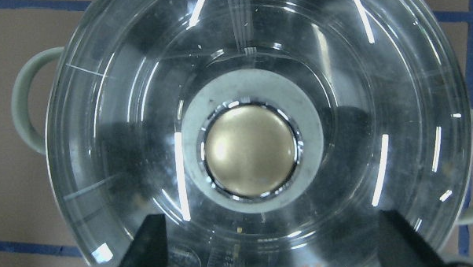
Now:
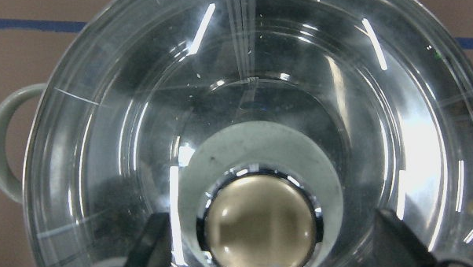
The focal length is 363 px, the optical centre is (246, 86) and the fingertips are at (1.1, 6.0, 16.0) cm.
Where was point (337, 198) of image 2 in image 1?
[318, 133]
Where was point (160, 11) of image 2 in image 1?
out of view
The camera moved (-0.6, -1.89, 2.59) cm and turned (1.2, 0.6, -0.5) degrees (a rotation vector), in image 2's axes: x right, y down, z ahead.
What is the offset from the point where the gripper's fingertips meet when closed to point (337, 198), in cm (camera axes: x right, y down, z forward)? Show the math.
Match in image 1: (318, 133)
Lens distortion: small
Corrected for the turn = (318, 133) rotated by (-1.2, -0.6, 0.5) degrees = (314, 141)
Parallax in y = 141 - 198 = -57 px
Pixels from centre = 141 - 86 = 55 px
Depth = (focal length · move down - pixels from centre · move ahead) / parallax = (363 · (-1.89) - 55 · 2.59) / (-57) = (-686.07 - 142.45) / (-57) = -828.52 / (-57) = 14.5 cm
Right of the camera = (x - centre x) · depth / focal length = (337 - 246) · 14.5 / 363 = 3.6 cm
Down from the camera = (y - centre y) · depth / focal length = (198 - 86) · 14.5 / 363 = 4.5 cm
Offset = (right, down, depth) - fingertips = (3.6, 4.5, 14.5) - (1.1, 6.0, 16.0) = (2.5, -1.5, -1.5) cm
Between the fingers? maybe
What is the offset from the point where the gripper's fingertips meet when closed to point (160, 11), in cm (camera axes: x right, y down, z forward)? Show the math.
Match in image 1: out of view, so can't triangulate
Depth by eye ≈ 18.6 cm
Right of the camera = (x - centre x) · depth / focal length = (160 - 246) · 18.6 / 363 = -4.4 cm
Down from the camera = (y - centre y) · depth / focal length = (11 - 86) · 18.6 / 363 = -3.8 cm
Offset = (right, down, depth) - fingertips = (-4.4, -3.8, 18.6) - (1.1, 6.0, 16.0) = (-5.5, -9.8, 2.6) cm
Between the fingers? no
